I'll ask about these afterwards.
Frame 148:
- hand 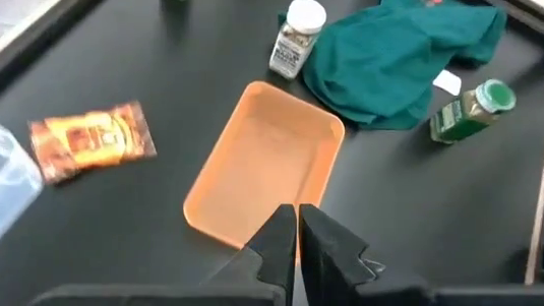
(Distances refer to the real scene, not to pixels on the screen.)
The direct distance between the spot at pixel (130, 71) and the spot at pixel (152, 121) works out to 8 centimetres.
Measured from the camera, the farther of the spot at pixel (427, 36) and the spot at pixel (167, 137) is the spot at pixel (427, 36).
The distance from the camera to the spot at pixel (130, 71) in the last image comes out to 44 centimetres.
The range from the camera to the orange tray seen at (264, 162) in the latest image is 41 centimetres.
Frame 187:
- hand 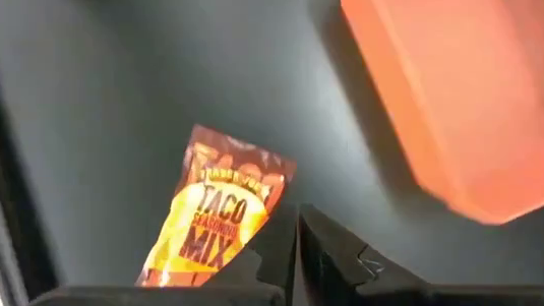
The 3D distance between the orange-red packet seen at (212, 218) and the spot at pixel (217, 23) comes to 14 centimetres.
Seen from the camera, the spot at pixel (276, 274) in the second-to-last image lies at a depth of 6 centimetres.
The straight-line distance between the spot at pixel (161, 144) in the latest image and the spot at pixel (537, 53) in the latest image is 25 centimetres.
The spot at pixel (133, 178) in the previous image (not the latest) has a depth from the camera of 39 centimetres.
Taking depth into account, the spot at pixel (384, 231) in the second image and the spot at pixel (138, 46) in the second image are 22 centimetres apart.
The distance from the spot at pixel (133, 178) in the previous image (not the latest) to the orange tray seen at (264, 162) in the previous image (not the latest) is 16 centimetres.
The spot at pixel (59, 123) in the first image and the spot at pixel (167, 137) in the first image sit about 13 centimetres from each other.
